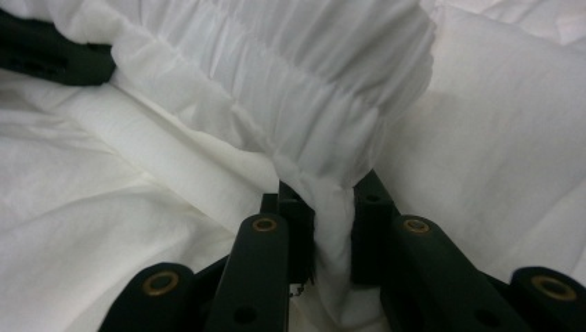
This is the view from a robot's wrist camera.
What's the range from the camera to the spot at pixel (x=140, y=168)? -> 12.1 centimetres
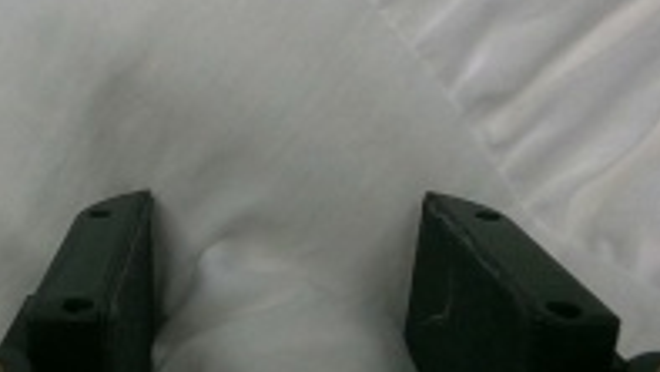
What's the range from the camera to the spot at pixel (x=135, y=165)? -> 14.1 centimetres
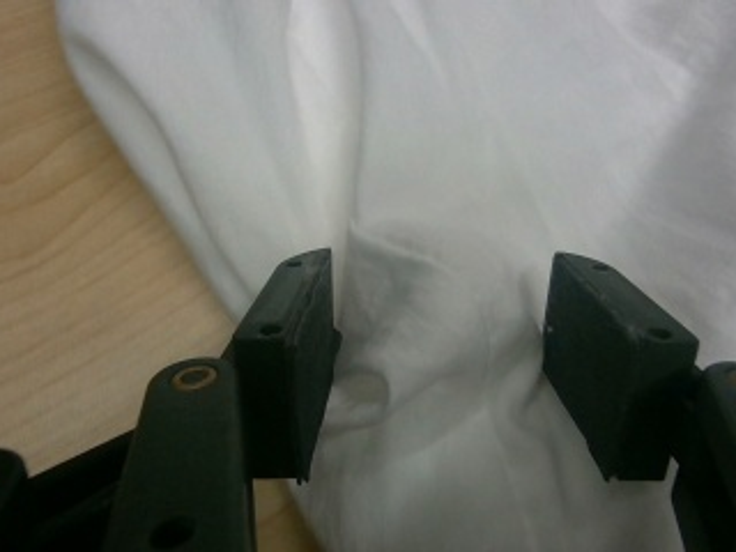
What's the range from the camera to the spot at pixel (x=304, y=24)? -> 14.0 centimetres
